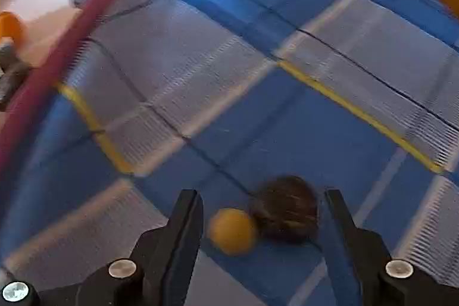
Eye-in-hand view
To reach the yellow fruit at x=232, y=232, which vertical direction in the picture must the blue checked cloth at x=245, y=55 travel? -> down
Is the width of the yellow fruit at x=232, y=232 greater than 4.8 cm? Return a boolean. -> false
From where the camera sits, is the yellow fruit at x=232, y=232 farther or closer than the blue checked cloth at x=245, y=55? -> closer
